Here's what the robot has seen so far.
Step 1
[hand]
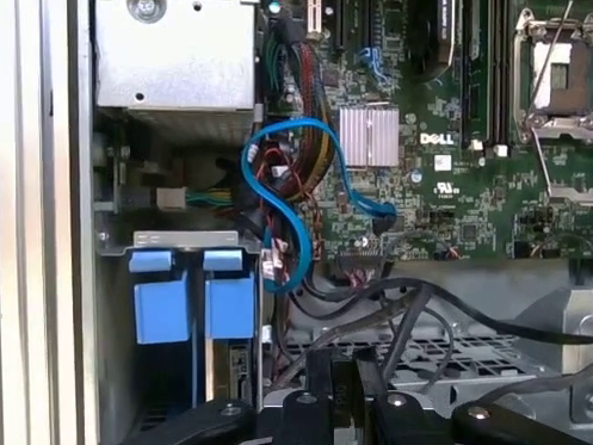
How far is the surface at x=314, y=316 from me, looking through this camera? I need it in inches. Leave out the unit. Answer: 14.1
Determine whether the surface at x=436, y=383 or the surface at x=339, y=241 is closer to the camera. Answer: surface at x=436, y=383
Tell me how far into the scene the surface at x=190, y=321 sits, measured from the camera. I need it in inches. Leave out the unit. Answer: 8.3
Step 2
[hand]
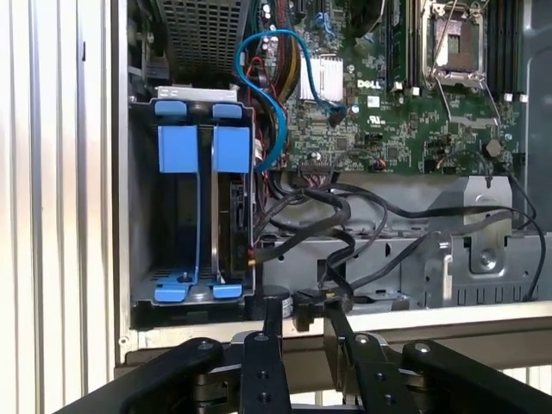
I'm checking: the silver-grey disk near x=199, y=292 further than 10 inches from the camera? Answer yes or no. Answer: no
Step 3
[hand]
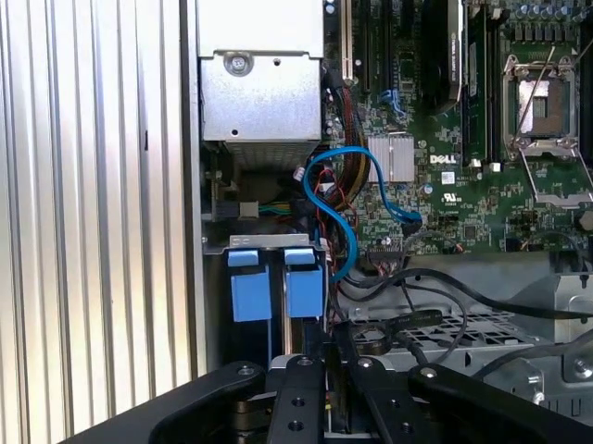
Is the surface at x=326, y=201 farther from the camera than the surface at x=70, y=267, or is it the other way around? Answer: surface at x=70, y=267
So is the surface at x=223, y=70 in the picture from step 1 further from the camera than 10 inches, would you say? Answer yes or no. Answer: no
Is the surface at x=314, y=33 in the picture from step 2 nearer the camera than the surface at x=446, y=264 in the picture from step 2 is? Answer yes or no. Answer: no
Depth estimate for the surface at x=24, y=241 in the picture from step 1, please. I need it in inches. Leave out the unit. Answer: 13.3
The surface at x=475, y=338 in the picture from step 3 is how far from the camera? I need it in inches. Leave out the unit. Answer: 11.8
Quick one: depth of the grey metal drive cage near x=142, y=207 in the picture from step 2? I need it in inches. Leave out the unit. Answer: 8.9
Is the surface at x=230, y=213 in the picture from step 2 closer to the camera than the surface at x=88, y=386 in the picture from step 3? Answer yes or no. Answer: yes
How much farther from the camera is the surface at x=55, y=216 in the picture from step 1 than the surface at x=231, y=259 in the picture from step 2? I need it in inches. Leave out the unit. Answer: 5.5
